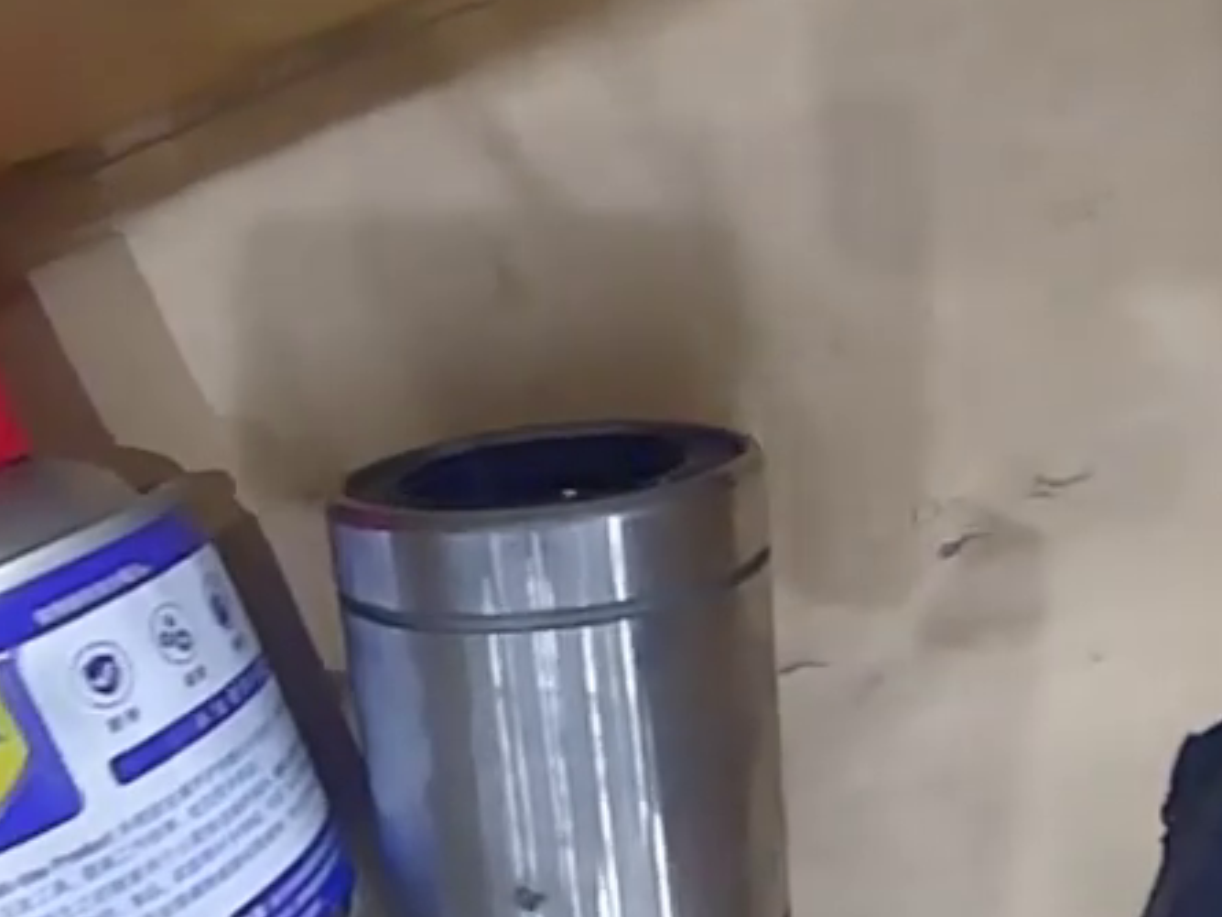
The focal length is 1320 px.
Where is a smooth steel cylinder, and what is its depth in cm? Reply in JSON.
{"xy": [556, 605], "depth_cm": 13.2}
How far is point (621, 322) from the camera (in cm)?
17.3
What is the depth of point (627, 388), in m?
0.177
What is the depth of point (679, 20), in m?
0.160
